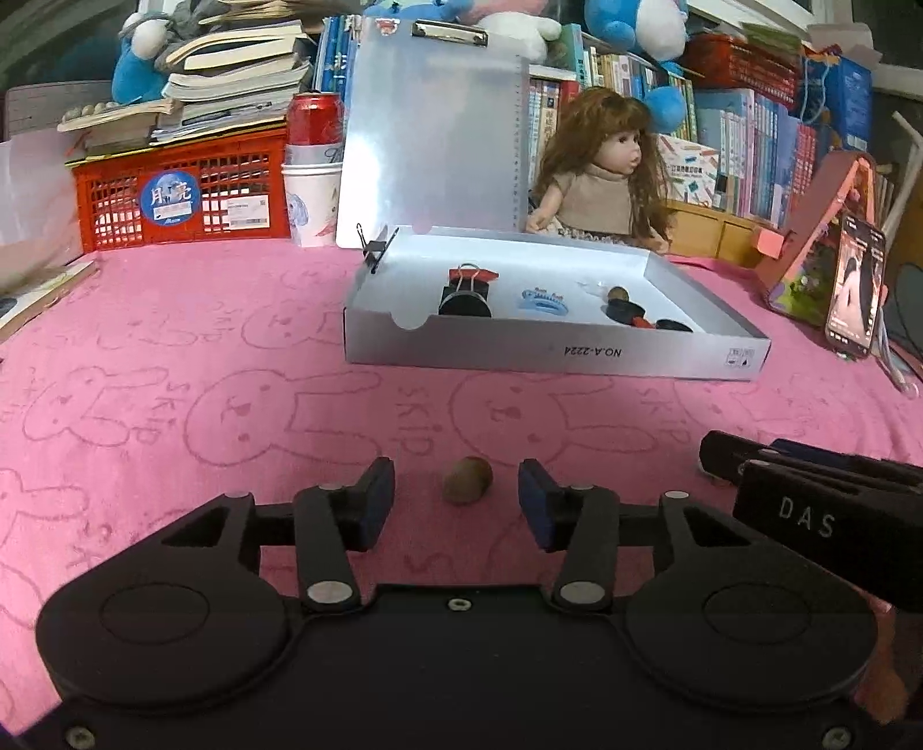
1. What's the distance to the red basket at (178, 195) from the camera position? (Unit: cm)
46.4 cm
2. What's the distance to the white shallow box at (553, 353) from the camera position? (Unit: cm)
25.1 cm
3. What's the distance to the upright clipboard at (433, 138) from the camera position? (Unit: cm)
46.2 cm
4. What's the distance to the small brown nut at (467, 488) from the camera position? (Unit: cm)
16.5 cm
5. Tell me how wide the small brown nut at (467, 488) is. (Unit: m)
0.020 m
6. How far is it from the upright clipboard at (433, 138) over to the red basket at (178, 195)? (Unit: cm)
35.4 cm
